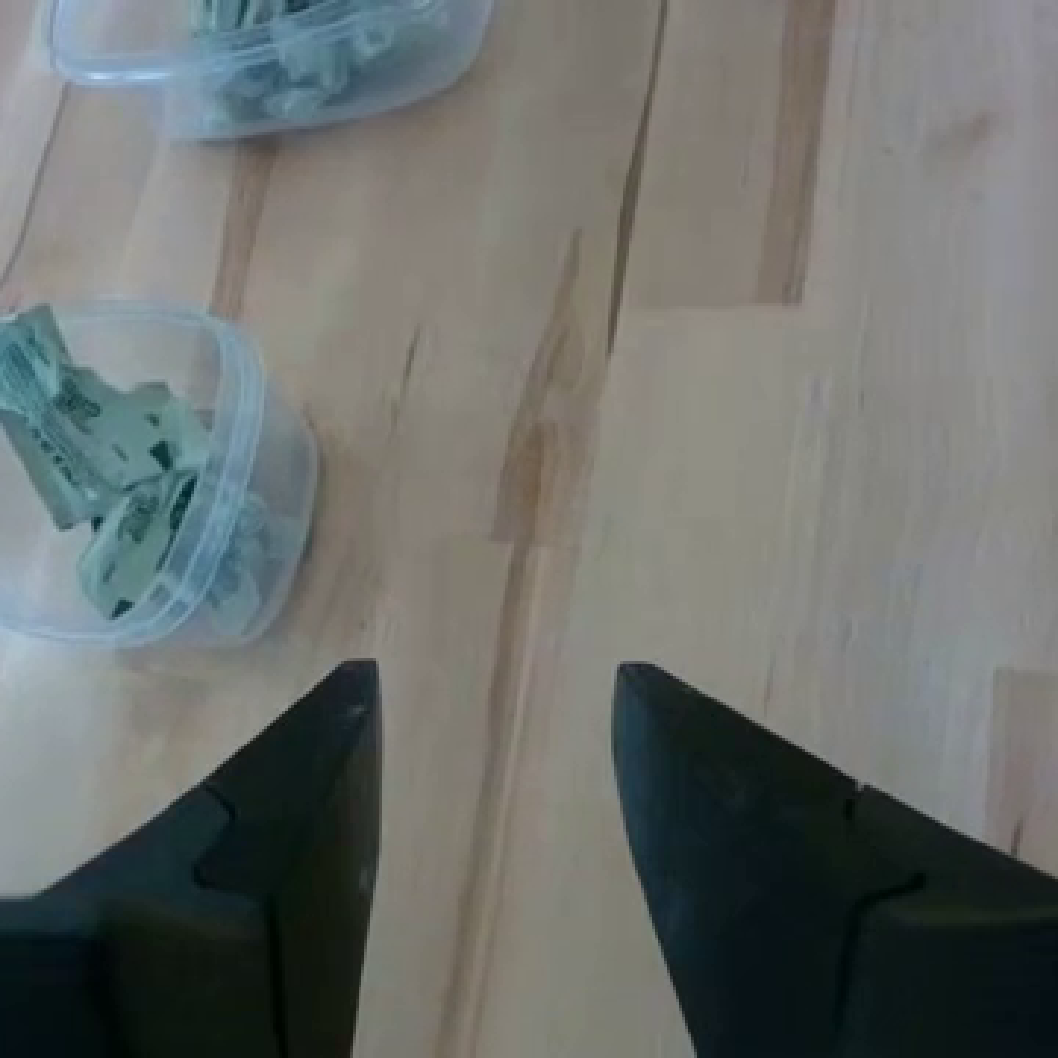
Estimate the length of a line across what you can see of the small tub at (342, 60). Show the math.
Physical span ≈ 12.6 cm
Edge pixels: (57, 69), (465, 69)
Apparent span = 465 − 57 = 408 px
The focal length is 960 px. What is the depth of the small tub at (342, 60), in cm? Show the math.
Depth = focal length × physical span / apparent span = 960 × 12.6 / 408 = 29.6 cm
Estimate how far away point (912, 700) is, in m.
0.189
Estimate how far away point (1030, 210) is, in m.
0.206
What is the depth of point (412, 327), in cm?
26.5
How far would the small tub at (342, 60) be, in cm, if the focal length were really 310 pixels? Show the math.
Depth = focal length × physical span / apparent span = 310 × 12.6 / 408 = 9.6 cm
